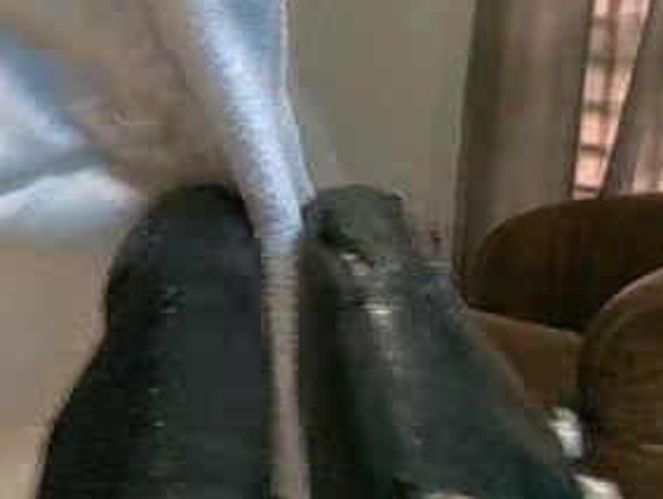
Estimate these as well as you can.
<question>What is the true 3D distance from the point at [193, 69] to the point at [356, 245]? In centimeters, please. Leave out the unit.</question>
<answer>2.0</answer>
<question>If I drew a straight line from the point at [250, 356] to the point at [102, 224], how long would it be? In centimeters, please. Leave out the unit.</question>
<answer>3.0</answer>
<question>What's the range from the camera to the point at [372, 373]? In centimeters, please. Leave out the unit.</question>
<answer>6.5</answer>
